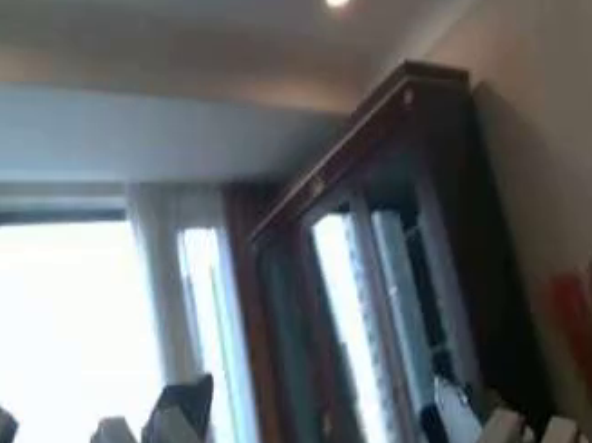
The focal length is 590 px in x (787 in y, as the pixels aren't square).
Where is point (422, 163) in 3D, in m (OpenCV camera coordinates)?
(0.537, -0.186, 2.490)

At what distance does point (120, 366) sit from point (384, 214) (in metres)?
1.501

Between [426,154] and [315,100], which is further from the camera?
[315,100]

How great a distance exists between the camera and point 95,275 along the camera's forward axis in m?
3.065

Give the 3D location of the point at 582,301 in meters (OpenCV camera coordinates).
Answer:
(1.057, 0.219, 2.177)

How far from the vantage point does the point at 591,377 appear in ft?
6.901

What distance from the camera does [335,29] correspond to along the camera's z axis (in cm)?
278.3

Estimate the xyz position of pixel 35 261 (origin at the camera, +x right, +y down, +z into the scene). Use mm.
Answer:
(-1311, 149, 2950)

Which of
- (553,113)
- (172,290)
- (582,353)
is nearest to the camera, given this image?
(582,353)

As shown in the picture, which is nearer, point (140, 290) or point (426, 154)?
point (426, 154)

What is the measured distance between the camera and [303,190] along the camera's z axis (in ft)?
10.403

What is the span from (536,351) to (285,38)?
1519mm

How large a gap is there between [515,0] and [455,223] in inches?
31.71

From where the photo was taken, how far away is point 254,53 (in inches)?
108.56

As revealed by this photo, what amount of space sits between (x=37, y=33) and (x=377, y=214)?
156.0 cm

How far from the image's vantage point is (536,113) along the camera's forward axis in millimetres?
2503

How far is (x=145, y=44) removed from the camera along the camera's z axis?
239.8cm

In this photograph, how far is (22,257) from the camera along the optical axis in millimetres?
2929

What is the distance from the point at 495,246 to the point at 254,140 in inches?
52.22

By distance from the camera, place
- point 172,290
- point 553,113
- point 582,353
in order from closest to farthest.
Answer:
point 582,353, point 553,113, point 172,290

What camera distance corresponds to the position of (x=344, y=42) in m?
2.898

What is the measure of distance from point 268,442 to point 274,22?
5.912 feet
